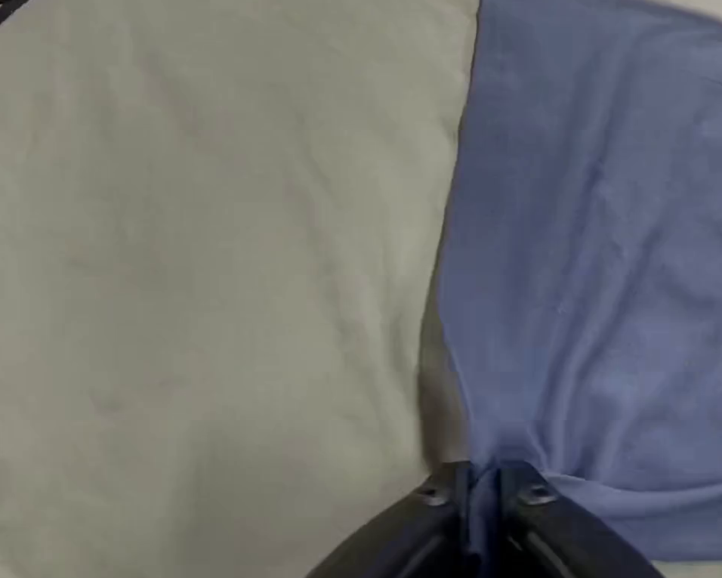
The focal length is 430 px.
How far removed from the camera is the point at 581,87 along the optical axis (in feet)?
0.756

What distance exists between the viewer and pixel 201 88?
26.2 cm

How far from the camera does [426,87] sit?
0.240 m

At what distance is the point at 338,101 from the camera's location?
0.238 m

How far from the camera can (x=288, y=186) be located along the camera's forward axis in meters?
0.210

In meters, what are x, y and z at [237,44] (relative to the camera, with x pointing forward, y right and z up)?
(0.287, -0.102, 0.178)

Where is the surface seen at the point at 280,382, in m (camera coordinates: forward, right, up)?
(0.165, -0.032, -0.036)

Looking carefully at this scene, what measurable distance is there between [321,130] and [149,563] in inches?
8.85

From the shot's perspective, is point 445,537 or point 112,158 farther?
point 112,158

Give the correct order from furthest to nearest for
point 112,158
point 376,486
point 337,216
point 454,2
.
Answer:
point 454,2
point 112,158
point 337,216
point 376,486

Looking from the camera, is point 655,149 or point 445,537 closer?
point 445,537

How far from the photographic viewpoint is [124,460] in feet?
0.525

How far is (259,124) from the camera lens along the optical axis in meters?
0.235

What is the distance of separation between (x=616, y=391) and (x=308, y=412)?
0.119 meters

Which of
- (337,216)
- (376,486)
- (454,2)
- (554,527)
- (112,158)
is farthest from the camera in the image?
(454,2)

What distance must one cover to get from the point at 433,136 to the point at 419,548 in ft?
0.639

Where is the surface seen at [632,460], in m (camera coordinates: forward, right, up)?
(0.130, 0.098, -0.067)

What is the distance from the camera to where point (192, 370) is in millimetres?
171

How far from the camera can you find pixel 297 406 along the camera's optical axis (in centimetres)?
16.1

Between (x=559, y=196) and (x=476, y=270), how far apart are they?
0.061 m

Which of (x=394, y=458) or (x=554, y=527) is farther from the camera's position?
(x=394, y=458)

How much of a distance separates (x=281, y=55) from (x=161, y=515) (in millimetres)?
275

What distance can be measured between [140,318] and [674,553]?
0.803ft
